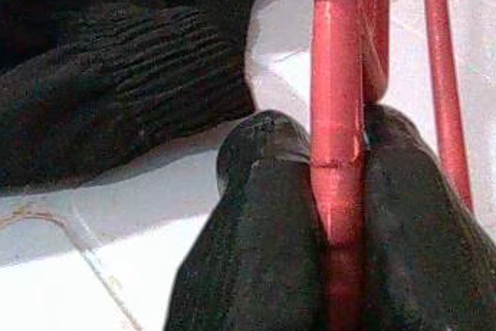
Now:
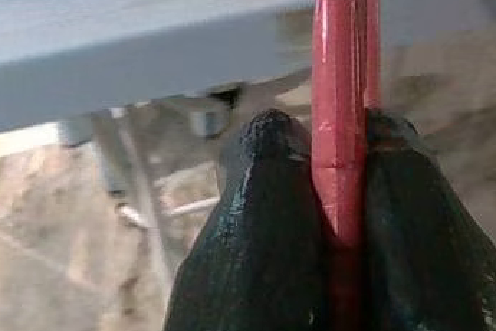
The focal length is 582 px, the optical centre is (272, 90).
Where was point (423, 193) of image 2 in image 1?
on the gripper
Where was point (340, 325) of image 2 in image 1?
on the gripper
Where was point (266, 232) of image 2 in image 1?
on the gripper
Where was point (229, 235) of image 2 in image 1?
on the gripper
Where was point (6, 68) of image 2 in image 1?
out of view
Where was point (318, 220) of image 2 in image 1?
on the gripper
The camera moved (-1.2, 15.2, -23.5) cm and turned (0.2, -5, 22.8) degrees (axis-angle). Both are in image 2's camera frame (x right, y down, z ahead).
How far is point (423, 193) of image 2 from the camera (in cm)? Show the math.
In image 1: it moves with the camera, so can't triangulate
Estimated depth ≈ 6.7 cm
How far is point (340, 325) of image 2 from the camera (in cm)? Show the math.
In image 1: it moves with the camera, so can't triangulate
Estimated depth ≈ 6.6 cm
